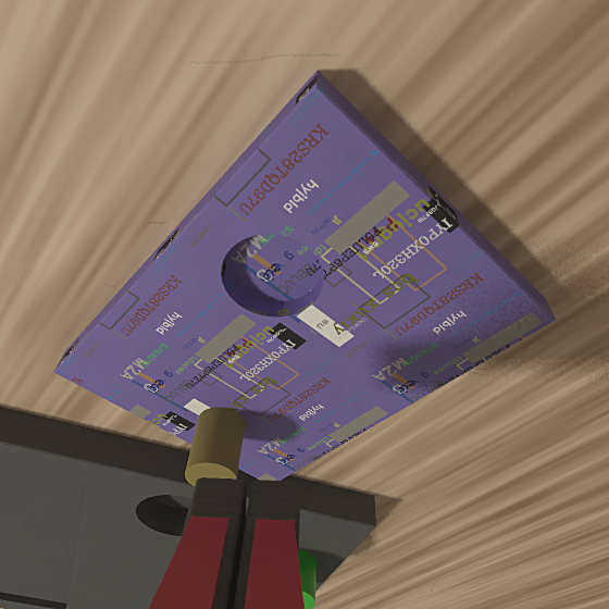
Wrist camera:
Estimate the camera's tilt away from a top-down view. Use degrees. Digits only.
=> 40
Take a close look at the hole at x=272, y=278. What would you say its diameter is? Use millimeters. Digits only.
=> 26
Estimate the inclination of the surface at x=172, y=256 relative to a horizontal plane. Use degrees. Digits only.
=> 1
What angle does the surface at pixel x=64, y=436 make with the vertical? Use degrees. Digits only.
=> 0
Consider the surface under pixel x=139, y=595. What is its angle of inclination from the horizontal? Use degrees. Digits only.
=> 0
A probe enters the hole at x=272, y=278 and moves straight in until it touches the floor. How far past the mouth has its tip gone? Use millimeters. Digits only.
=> 6
